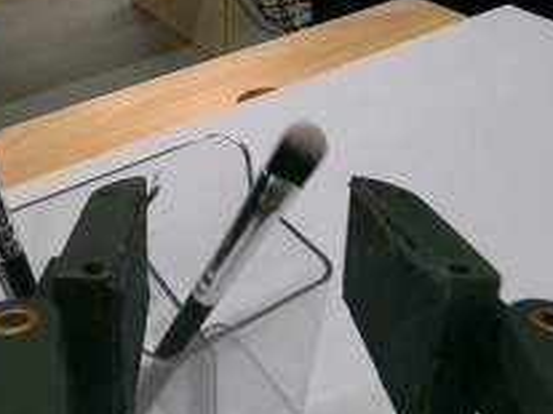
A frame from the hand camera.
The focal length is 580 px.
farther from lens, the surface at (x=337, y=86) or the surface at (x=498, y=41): The surface at (x=498, y=41)
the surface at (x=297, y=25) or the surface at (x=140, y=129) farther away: The surface at (x=297, y=25)
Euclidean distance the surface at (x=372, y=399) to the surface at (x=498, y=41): 0.35 meters
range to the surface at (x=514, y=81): 0.44 meters
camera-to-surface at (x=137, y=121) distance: 0.41 meters
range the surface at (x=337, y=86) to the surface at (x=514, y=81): 0.13 meters
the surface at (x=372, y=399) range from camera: 0.24 meters
